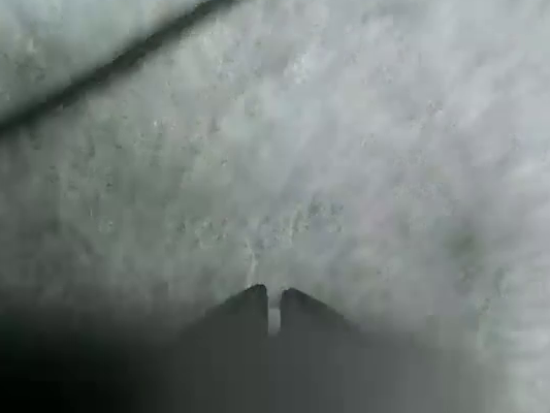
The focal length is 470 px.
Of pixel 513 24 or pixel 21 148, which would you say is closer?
pixel 21 148

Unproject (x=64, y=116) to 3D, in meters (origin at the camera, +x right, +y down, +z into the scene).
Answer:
(-0.058, -0.025, 0.133)

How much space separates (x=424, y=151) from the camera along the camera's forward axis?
0.154 meters

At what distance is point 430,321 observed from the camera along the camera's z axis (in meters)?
0.162

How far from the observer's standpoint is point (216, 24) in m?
0.137

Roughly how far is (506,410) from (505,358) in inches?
0.80

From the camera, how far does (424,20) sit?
0.149 m

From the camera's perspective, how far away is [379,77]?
0.487 ft

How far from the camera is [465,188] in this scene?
0.159 m

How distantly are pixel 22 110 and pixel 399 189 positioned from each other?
0.114 metres

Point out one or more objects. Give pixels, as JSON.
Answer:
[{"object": "black cable", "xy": [120, 66]}]

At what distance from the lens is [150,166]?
138 millimetres

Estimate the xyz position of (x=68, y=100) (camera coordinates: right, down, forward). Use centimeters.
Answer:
(-5.7, -2.9, 13.2)

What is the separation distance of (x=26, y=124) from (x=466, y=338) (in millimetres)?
157

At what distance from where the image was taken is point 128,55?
0.134m
